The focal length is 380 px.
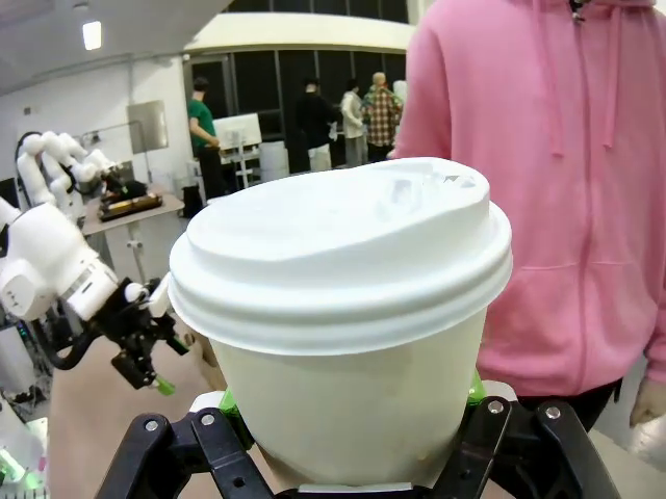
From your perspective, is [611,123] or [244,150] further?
[244,150]

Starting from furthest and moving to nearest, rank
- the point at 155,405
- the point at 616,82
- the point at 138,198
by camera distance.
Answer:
1. the point at 138,198
2. the point at 155,405
3. the point at 616,82

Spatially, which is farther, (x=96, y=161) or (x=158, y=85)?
(x=158, y=85)

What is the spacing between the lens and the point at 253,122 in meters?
5.010

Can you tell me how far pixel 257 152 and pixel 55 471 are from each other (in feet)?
17.647

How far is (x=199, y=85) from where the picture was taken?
388.2cm

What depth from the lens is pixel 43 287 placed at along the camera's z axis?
41.2 centimetres

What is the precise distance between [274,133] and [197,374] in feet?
20.235

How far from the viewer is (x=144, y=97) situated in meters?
5.183

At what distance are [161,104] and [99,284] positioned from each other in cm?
607.5

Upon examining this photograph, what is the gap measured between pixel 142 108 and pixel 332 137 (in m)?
3.249

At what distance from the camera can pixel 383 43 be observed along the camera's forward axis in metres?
6.538

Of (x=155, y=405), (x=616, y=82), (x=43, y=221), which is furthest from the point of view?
(x=155, y=405)

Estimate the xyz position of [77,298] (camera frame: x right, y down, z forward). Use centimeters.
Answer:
(-33.7, 5.5, 41.9)

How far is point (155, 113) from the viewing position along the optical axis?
5372 mm

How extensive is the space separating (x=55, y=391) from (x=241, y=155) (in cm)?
487.9

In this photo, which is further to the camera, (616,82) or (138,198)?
(138,198)

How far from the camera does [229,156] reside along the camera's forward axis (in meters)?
5.103

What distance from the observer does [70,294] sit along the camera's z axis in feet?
1.395

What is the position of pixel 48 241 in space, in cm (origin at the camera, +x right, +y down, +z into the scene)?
(-38.1, -2.1, 40.6)

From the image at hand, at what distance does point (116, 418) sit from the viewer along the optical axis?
569 mm

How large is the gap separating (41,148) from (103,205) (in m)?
0.640

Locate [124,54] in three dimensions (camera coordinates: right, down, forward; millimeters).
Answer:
(-3193, -3104, 4581)
